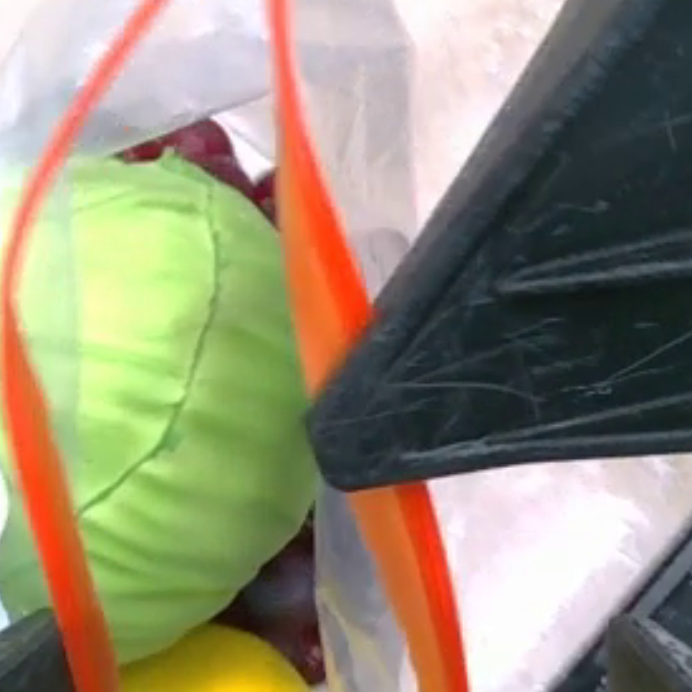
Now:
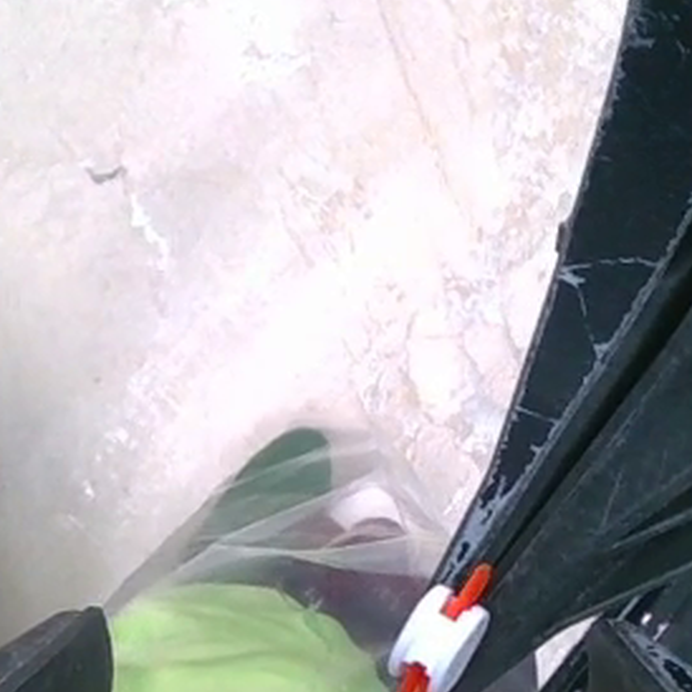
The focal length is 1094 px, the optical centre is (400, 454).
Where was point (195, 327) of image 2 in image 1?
hidden
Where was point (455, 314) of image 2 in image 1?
hidden
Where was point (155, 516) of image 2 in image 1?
hidden
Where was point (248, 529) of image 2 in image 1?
hidden
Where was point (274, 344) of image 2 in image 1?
hidden
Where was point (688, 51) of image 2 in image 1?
moved
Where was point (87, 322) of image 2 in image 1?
hidden
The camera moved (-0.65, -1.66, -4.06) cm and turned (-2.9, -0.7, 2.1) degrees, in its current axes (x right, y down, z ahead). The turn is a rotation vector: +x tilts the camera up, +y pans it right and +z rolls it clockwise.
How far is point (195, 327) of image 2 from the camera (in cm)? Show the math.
Match in image 1: hidden, so can't triangulate
Estimated depth ≈ 40.8 cm
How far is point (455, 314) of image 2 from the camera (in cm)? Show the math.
Match in image 1: hidden, so can't triangulate
Estimated depth ≈ 43.1 cm
